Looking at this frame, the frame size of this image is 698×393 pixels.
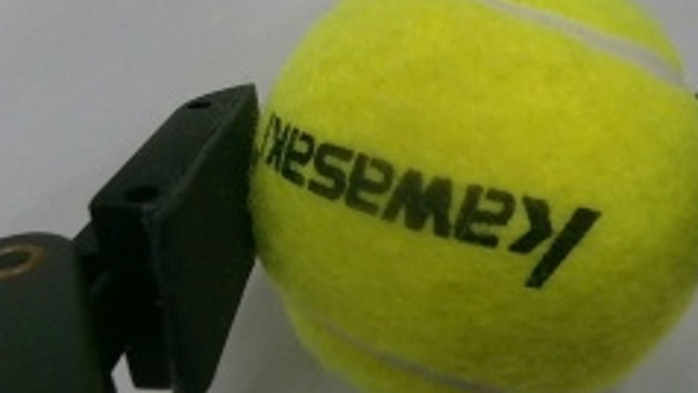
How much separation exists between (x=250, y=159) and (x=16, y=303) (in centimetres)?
3.9

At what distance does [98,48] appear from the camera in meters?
0.138

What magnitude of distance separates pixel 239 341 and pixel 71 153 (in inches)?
1.94

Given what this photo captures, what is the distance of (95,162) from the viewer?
0.129 metres

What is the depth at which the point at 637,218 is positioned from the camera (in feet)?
0.240

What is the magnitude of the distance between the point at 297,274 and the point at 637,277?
43 mm

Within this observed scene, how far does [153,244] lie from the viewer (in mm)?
76

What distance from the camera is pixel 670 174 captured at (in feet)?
0.250

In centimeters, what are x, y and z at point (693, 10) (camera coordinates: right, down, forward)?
(8.6, -4.7, 14.8)

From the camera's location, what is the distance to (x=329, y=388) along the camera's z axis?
114 millimetres

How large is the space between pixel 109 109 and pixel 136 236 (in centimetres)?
6.5

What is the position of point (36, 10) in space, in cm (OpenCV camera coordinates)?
(-6.5, -3.9, 14.2)

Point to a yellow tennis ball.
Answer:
(485, 186)

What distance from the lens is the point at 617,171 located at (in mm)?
73

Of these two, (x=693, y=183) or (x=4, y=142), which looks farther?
(x=4, y=142)

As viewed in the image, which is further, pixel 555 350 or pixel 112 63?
pixel 112 63

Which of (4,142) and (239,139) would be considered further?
(4,142)

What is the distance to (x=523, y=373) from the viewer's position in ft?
0.254
